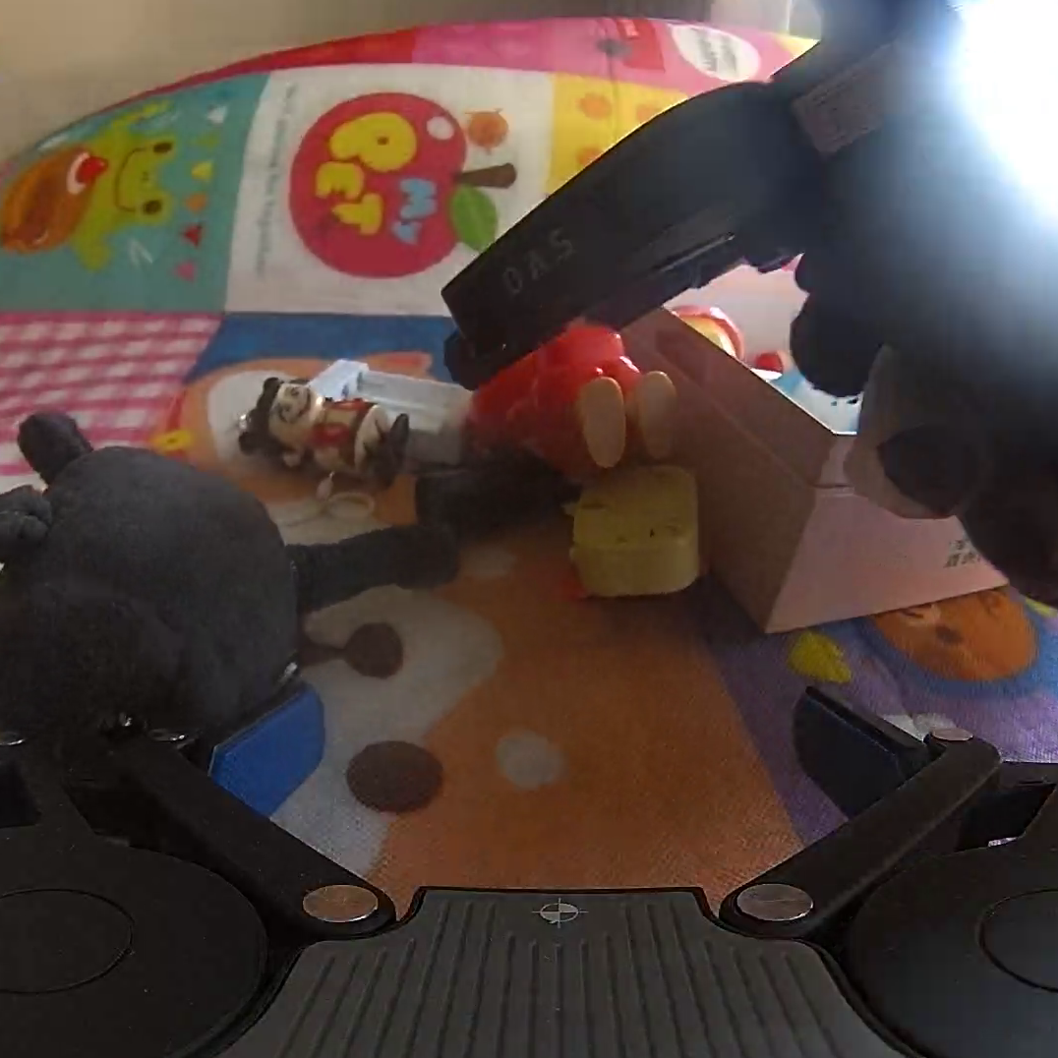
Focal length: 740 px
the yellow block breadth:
1.5 inches
